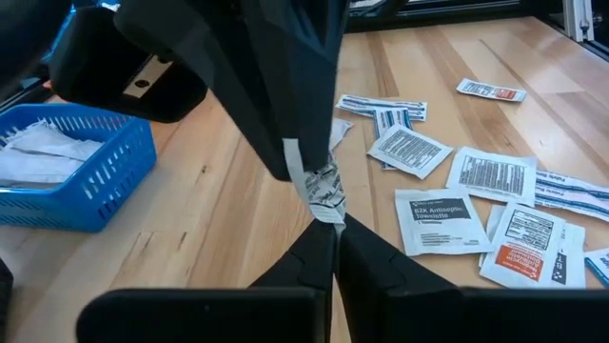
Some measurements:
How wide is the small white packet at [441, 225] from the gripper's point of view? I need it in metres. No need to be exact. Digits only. 0.05
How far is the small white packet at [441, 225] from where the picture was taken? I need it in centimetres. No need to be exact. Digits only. 21
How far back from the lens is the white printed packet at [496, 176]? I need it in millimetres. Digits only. 233
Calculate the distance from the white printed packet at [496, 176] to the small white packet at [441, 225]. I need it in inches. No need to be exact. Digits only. 3
